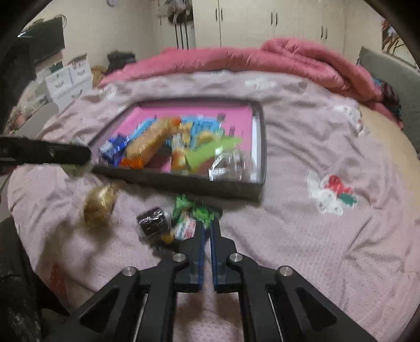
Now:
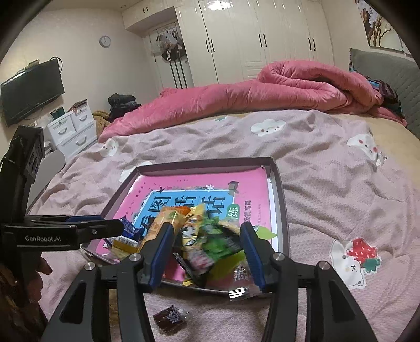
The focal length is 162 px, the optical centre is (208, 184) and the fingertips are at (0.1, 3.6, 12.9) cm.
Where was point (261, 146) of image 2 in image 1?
[251, 94]
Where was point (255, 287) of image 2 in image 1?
[233, 171]
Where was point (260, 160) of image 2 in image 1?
[248, 102]
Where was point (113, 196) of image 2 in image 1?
[109, 123]
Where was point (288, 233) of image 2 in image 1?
[266, 153]
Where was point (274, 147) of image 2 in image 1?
[263, 95]
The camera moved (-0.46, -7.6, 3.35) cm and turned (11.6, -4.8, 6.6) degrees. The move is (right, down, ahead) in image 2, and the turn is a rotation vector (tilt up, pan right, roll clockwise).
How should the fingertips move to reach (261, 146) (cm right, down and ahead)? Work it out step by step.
In image 1: (251, 94)
Lens distortion: too large to triangulate
Estimated depth ≈ 32.1 cm
Right of the camera ≈ 11.2 cm
Down from the camera ≈ -7.9 cm
From the fingertips = (right, down, depth) - fingertips = (11.2, -7.9, 32.1) - (0.1, 3.6, 12.9) = (11.1, -11.5, 19.2) cm
If I closed now, would that point be between the fingertips? no
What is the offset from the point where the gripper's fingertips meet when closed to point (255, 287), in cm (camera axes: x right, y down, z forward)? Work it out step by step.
In image 1: (233, 171)
Lens distortion: too large to triangulate
Estimated depth ≈ 11.7 cm
Right of the camera ≈ 4.2 cm
Down from the camera ≈ 9.1 cm
From the fingertips = (right, down, depth) - fingertips = (4.2, 9.1, 11.7) - (0.1, 3.6, 12.9) = (4.1, 5.5, -1.2) cm
If I closed now, would that point be between the fingertips? no
